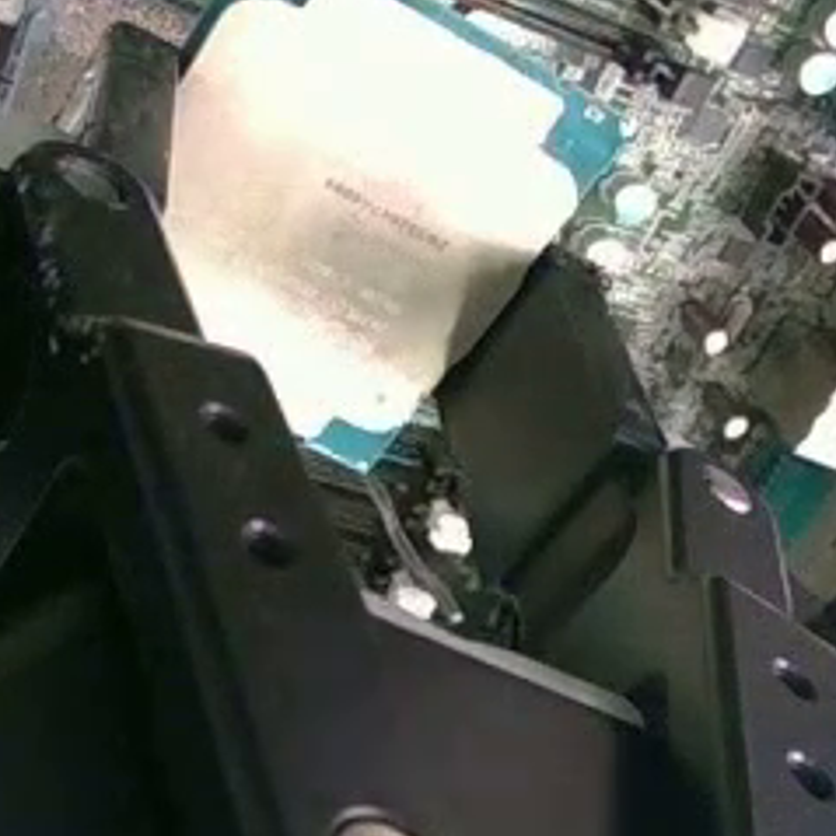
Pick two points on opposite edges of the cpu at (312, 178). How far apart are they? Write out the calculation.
Physical size ≈ 4.2 cm
Edges: (178, 87), (499, 306)
Apparent size = √((499 − 178)² + (306 − 87)²) = 389 px
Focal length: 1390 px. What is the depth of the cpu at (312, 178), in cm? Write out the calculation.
Distance = focal length × physical size / apparent size = 1390 × 4.2 / 389 = 15.0 cm
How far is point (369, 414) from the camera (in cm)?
15.8
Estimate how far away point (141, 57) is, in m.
0.140
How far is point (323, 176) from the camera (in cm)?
14.3
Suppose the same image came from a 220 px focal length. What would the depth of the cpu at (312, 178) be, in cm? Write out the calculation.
Distance = focal length × physical size / apparent size = 220 × 4.2 / 389 = 2.4 cm
